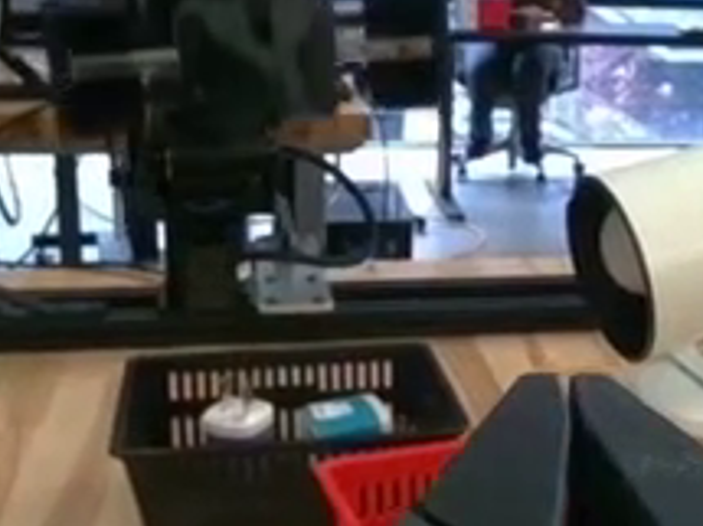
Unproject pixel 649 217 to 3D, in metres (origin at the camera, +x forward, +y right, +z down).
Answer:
(0.543, 0.156, -0.024)

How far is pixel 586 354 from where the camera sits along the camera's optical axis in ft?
2.287

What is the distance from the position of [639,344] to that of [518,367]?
0.392ft

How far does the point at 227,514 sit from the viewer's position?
47.0cm

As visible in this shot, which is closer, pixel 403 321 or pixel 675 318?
pixel 675 318

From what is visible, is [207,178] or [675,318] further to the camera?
[207,178]

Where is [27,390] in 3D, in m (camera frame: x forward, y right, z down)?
(0.653, -0.187, 0.074)

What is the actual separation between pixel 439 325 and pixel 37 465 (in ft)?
0.932

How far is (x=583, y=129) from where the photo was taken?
4.365m

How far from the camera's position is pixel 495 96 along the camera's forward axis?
4039 mm

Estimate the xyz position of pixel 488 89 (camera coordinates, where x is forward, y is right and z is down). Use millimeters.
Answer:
(4034, 529, -661)

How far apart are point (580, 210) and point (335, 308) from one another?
0.194 meters

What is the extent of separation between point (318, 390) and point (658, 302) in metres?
0.183

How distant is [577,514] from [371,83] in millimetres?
463

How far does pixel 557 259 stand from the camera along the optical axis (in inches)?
34.19

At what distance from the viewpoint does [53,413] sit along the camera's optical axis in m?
0.622

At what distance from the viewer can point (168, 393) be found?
21.78 inches

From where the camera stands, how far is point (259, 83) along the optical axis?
1.521 ft

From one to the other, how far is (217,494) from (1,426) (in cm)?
19.5

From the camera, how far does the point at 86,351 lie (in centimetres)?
71.6
